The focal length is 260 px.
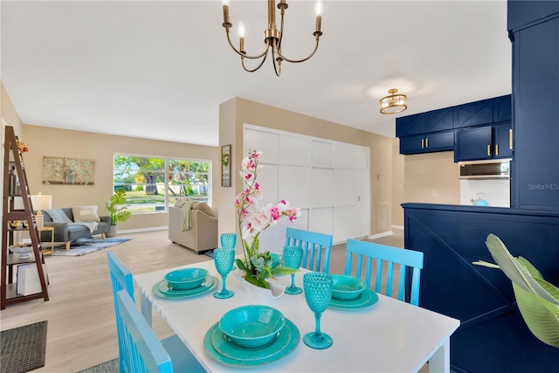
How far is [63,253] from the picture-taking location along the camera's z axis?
4504mm

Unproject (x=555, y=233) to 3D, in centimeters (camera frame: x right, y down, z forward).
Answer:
(146, 25, 136)

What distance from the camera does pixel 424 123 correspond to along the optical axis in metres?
4.67

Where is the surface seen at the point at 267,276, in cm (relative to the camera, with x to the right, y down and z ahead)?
(-5, 39, 112)

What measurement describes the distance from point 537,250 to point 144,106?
191 inches

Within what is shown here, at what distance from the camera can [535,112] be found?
1.48 metres

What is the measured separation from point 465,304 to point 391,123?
14.0 feet

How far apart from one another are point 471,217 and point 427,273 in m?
0.53

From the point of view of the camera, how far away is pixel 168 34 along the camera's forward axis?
7.34 feet

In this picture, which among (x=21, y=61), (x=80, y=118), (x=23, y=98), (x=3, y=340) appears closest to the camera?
(x=3, y=340)

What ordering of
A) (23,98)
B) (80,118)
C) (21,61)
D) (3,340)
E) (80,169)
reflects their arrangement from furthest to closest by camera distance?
(80,169), (80,118), (23,98), (21,61), (3,340)

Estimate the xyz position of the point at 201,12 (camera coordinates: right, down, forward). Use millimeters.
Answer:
(-596, -1325, 1962)

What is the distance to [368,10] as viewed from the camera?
1915 mm

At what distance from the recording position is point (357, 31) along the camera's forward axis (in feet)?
7.12

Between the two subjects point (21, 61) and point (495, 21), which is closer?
point (495, 21)

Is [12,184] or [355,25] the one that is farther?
[12,184]

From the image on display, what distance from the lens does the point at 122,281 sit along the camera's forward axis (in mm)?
1030

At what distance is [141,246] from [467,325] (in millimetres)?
5208

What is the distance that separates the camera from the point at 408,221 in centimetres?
206

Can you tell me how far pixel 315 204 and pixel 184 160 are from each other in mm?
4708

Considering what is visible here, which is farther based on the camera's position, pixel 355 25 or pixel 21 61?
pixel 21 61

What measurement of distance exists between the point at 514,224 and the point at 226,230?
3.20 m

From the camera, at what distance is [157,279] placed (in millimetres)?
1424
